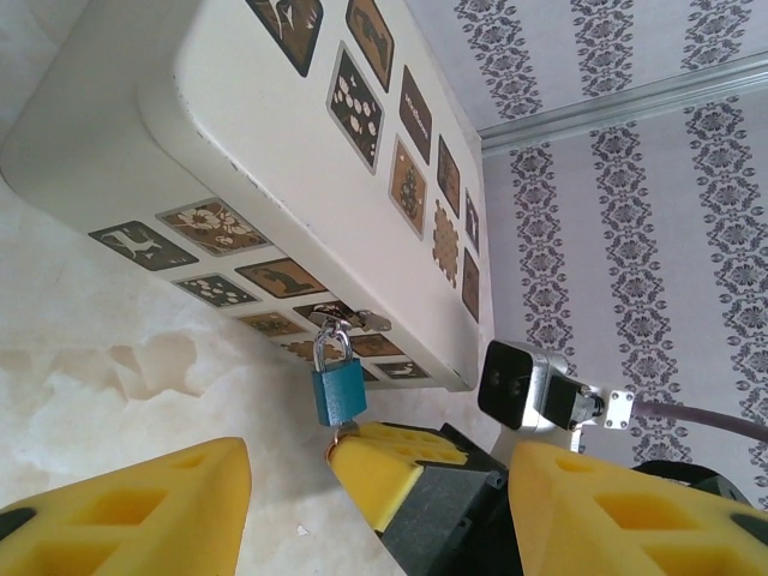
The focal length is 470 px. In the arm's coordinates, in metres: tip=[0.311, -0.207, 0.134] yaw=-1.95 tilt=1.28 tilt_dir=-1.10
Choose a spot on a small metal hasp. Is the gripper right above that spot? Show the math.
Small metal hasp: at (354, 318)
Going straight down, the gripper lands at: (21, 460)
Gap right in the image ≈ 0.078 m
Gap up in the image ≈ 0.058 m
Image right, in the arm's axes = (cos(yaw), sin(yaw)) = (cos(-1.95), sin(-1.95)) = (-0.370, -0.929)
Image up, in the arm's axes = (-sin(yaw), cos(yaw)) = (0.929, -0.370)
Move = gap right * image right + gap up * image up = 0.078 * (-0.370, -0.929) + 0.058 * (0.929, -0.370) = (0.025, -0.094) m
New position = tip + move = (0.311, -0.207) + (0.025, -0.094) = (0.336, -0.301) m
Length of the move = sqrt(0.025^2 + (-0.094)^2) = 0.097 m
Lined up (within 0.02 m)? 0.097 >= 0.02, so no
